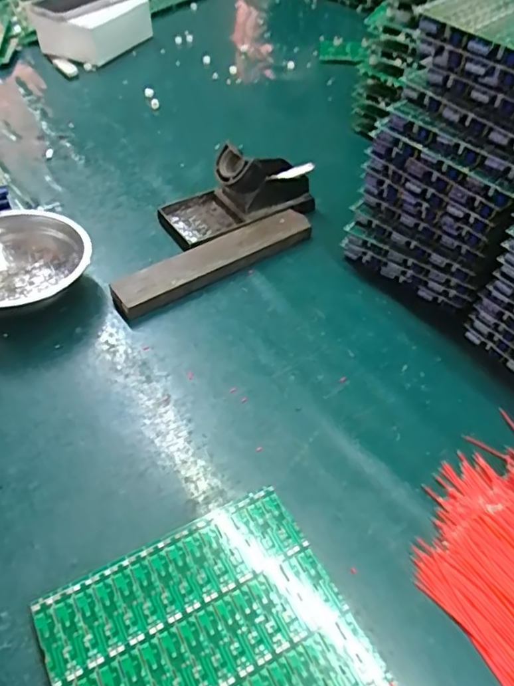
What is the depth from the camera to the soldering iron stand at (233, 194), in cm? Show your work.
Edges: (157, 217), (307, 172)
Actual span parallel to the image plane ≈ 15.6 cm
Span in the image = √((307 - 157)² + (217 - 172)²) = 157 px
Focal length ≈ 530 px
Depth = focal length × actual span / span in the image = 530 × 15.6 / 157 = 52.7 cm
